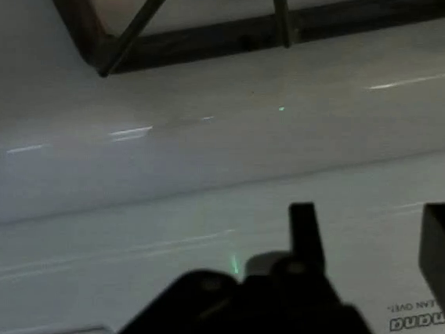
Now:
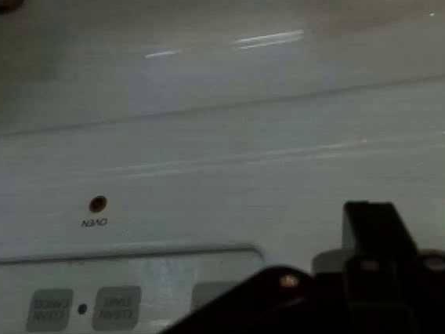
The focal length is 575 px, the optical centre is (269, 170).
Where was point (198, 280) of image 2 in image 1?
out of view
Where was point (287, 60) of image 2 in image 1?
[126, 152]
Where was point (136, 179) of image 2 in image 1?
[5, 279]
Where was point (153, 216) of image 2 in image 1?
[21, 309]
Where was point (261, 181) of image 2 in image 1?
[105, 275]
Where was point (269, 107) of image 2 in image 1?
[108, 215]
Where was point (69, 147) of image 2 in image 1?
out of view
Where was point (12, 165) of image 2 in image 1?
out of view
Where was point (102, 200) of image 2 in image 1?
out of view
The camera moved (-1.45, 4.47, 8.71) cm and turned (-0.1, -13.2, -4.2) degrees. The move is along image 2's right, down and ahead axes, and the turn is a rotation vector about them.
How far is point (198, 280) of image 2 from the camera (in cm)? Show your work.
Same point in image 1: out of view, so can't triangulate
Estimated depth ≈ 20.8 cm
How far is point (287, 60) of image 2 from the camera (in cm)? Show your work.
Same point in image 1: (126, 152)
Lens distortion: small
Without the rotation = (126, 152) rotated by (0.1, 13.2, 4.2) degrees = (263, 146)
Shift in y = 146 - 60 = 86 px
Pixels from centre = 146 - 170 = -24 px
Depth = (focal length * move down - pixels from centre * move ahead) / shift = (575 * 4.47 - (-24) * 8.71) / 86 = (2570.25 - (-209.04)) / 86 = 2779.29 / 86 = 32.3 cm
